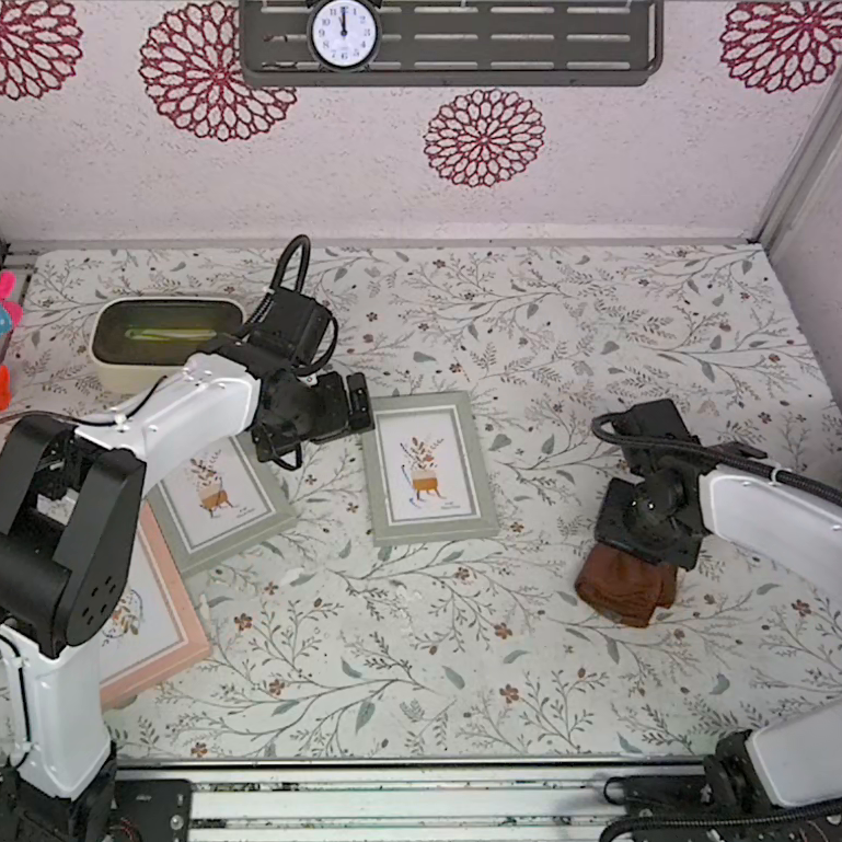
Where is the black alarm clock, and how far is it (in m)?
(344, 6), 0.906 m
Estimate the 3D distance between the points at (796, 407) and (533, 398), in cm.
33.9
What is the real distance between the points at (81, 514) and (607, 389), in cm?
76.9
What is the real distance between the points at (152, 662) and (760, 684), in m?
0.626
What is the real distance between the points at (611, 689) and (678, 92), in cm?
74.5
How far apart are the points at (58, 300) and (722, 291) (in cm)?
96.3
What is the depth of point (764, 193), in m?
1.213
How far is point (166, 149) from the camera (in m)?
1.150
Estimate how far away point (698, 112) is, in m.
1.117
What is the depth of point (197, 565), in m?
0.899
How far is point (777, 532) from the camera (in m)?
0.586
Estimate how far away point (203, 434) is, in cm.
63.6
